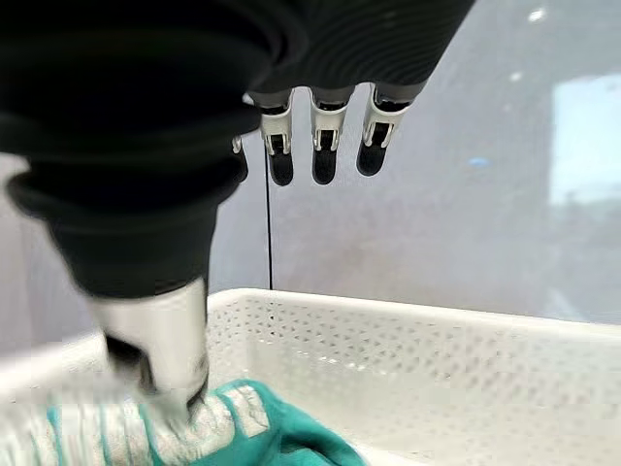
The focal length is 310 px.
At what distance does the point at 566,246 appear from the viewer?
34.5 centimetres

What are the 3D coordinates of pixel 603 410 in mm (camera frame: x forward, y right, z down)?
(197, 205, 108)

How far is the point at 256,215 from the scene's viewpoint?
1.681 ft

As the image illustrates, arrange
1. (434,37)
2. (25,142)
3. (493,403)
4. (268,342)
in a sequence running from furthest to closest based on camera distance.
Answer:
(268,342)
(493,403)
(434,37)
(25,142)

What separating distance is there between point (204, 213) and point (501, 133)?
0.419 m

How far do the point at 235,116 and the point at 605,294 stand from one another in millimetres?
453

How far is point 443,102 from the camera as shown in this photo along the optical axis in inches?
15.08

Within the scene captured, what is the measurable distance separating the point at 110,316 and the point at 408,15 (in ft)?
0.335

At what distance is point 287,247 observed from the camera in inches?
19.47

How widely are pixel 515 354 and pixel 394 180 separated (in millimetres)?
266

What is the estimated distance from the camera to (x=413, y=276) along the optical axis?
418 mm

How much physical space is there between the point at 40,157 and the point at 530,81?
1.513 feet

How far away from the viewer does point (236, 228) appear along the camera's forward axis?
532 millimetres

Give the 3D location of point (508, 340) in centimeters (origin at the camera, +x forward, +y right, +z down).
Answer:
(21.7, 15.2, 6.6)

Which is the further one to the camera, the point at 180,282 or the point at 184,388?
the point at 184,388

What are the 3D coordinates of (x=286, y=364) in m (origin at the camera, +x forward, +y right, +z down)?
(0.312, -0.008, 0.119)

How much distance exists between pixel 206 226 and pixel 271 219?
17.17 inches

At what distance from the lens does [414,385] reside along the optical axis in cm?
24.8

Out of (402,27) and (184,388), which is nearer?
(402,27)

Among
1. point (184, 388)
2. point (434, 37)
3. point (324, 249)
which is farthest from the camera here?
point (324, 249)

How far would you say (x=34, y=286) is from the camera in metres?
0.809

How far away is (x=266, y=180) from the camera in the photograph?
0.501 metres

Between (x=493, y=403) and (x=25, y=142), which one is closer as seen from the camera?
(x=25, y=142)
